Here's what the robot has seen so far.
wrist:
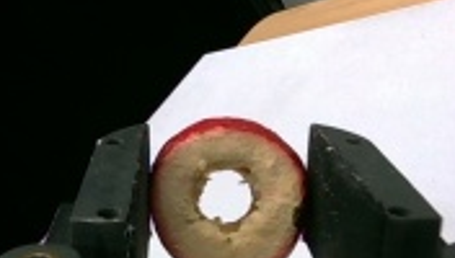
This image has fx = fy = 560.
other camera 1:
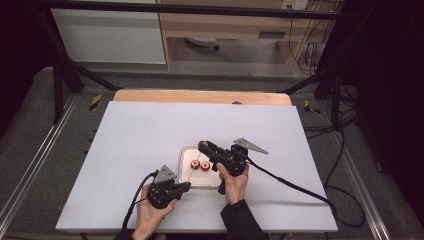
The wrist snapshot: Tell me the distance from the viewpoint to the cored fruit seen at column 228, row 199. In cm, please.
It's about 36.9 cm away.

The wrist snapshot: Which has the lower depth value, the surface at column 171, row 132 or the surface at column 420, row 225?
the surface at column 420, row 225

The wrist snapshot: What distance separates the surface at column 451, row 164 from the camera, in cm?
About 27.9 cm from the camera.

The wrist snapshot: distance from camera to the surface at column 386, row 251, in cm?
Around 7.3 cm.

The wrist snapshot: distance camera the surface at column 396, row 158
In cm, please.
It's roughly 30.4 cm from the lens.

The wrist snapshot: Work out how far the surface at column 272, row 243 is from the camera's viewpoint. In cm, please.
About 9.5 cm from the camera.

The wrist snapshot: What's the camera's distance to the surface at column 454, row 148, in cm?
Estimated at 28.6 cm.

